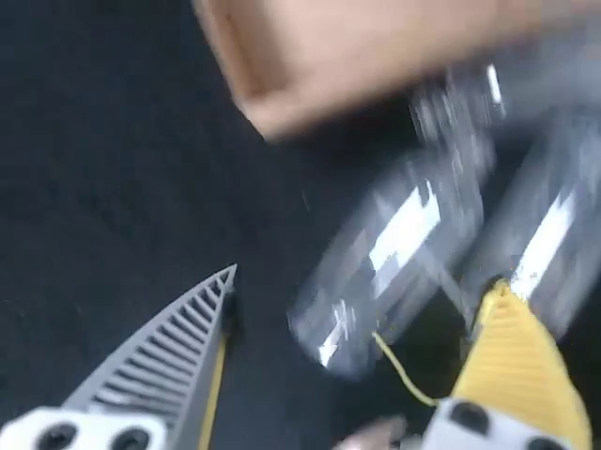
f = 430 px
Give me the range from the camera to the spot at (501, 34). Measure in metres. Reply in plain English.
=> The z-distance from the camera to the spot at (501, 34) is 0.158 metres.
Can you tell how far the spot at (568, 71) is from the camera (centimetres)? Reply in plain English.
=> The spot at (568, 71) lies at roughly 19.4 centimetres from the camera.
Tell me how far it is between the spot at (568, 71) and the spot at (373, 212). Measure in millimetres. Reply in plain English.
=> Measured point to point, the spot at (568, 71) and the spot at (373, 212) are 108 millimetres apart.
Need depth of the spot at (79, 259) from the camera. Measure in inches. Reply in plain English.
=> The camera sees the spot at (79, 259) at a depth of 8.9 inches.
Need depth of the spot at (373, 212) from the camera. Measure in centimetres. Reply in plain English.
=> From the lens, the spot at (373, 212) is about 20.9 centimetres away.
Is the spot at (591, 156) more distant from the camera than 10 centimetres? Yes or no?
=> yes
